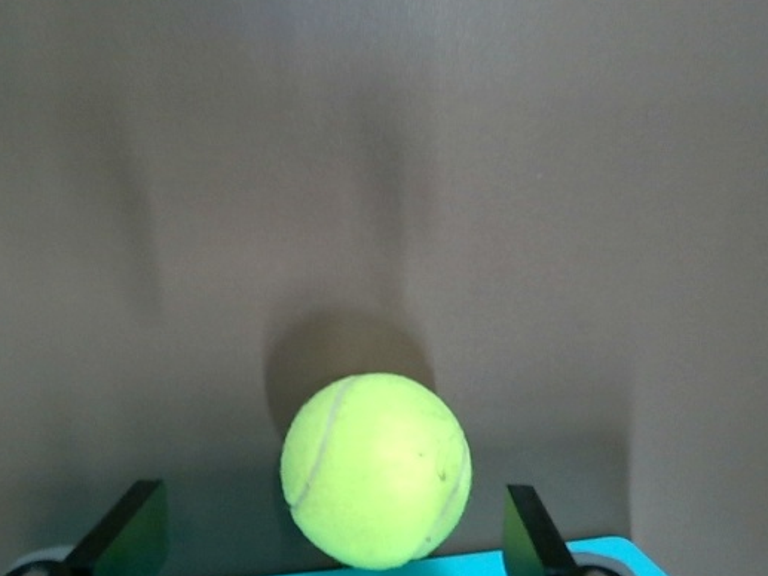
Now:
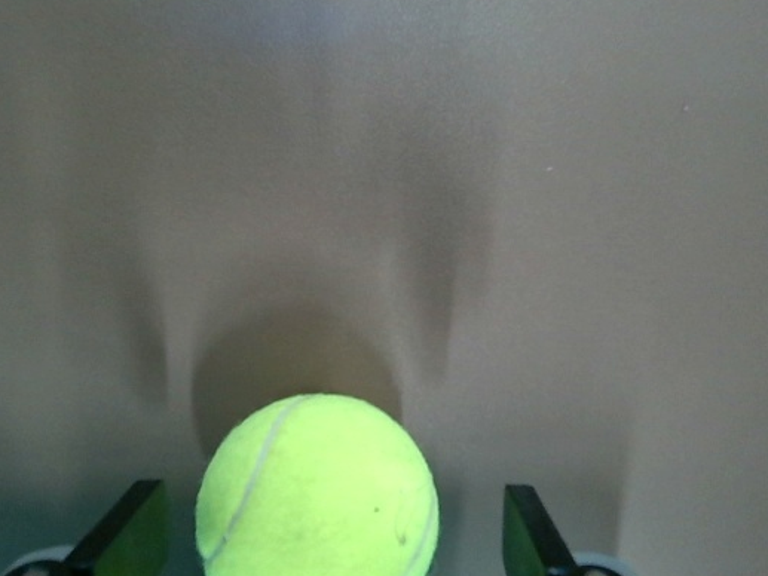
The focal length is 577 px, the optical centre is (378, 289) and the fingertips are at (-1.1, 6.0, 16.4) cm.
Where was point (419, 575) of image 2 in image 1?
[459, 505]
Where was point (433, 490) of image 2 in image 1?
[464, 441]
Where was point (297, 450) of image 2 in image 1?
[356, 415]
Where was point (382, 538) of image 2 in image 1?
[427, 476]
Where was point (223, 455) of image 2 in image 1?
[298, 424]
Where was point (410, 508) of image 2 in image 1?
[446, 453]
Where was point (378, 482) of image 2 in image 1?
[419, 435]
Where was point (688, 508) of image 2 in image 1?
[687, 453]
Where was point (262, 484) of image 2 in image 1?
[332, 442]
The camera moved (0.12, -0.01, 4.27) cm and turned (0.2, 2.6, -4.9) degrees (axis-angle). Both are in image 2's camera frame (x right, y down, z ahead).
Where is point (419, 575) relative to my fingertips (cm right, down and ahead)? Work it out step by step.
Same point in image 1: (459, 505)
Lens distortion: small
Without the rotation = (459, 505) rotated by (-0.2, -2.6, 4.9) degrees = (414, 511)
Disparity in y = 511 - 575 = -64 px
Pixels from centre = 511 - 289 = 222 px
Depth = (focal length * move down - pixels from centre * move ahead) / disparity = (577 * (-0.01) - 222 * 4.27) / (-64) = (-5.77 - 947.94) / (-64) = -953.71 / (-64) = 14.9 cm
Right of the camera = (x - centre x) * depth / focal length = (419 - 378) * 14.9 / 577 = 1.1 cm
Down from the camera = (y - centre y) * depth / focal length = (575 - 289) * 14.9 / 577 = 7.4 cm
Offset = (right, down, depth) - fingertips = (1.1, 7.4, 14.9) - (-1.1, 6.0, 16.4) = (2.2, 1.4, -1.5) cm
Would closing now pinch that exact spot? maybe
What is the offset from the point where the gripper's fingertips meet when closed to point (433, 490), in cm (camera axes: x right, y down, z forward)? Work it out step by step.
Same point in image 1: (464, 441)
Lens distortion: small
Without the rotation = (464, 441) rotated by (-0.2, -2.6, 4.9) degrees = (424, 448)
Disparity in y = 448 - 490 = -42 px
Pixels from centre = 448 - 289 = 159 px
Depth = (focal length * move down - pixels from centre * move ahead) / disparity = (577 * (-0.01) - 159 * 4.27) / (-42) = (-5.77 - 678.93) / (-42) = -684.7 / (-42) = 16.3 cm
Right of the camera = (x - centre x) * depth / focal length = (433 - 378) * 16.3 / 577 = 1.6 cm
Down from the camera = (y - centre y) * depth / focal length = (490 - 289) * 16.3 / 577 = 5.7 cm
Offset = (right, down, depth) - fingertips = (1.6, 5.7, 16.3) - (-1.1, 6.0, 16.4) = (2.7, -0.3, -0.1) cm
Would closing now pinch that exact spot? maybe
